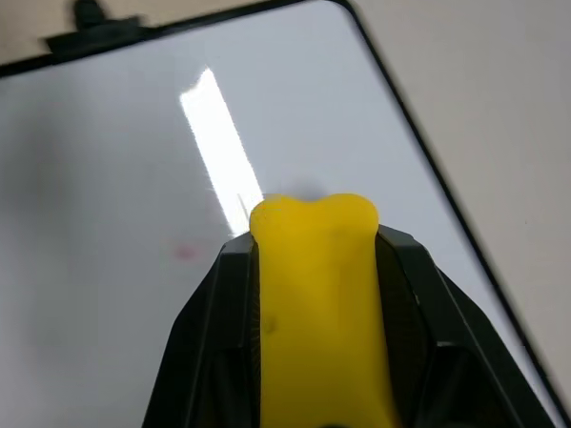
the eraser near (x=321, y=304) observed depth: 0.084 m
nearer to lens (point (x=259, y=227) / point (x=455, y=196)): Point (x=259, y=227)
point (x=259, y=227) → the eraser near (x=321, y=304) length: 0.023 m
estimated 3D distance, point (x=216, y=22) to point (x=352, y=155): 0.065 m
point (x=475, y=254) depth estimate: 0.122 m
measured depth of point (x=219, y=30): 0.125 m
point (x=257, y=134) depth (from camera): 0.120 m
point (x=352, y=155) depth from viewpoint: 0.123 m
